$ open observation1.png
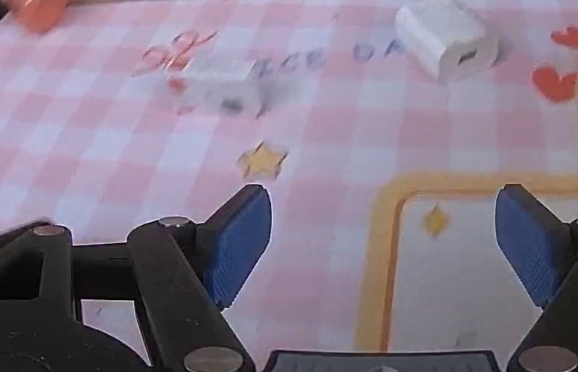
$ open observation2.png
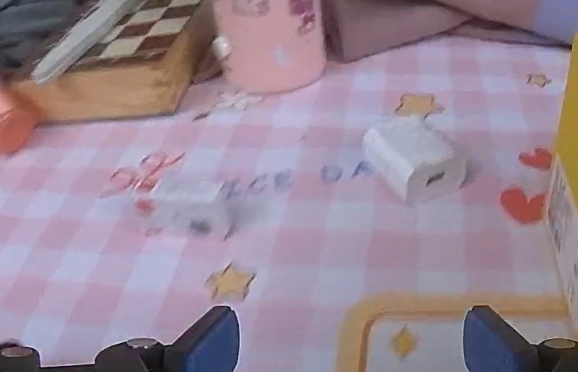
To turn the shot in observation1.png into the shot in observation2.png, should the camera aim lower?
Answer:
no
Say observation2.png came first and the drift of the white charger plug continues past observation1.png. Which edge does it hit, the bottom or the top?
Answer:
the top
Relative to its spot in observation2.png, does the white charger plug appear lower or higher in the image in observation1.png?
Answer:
higher
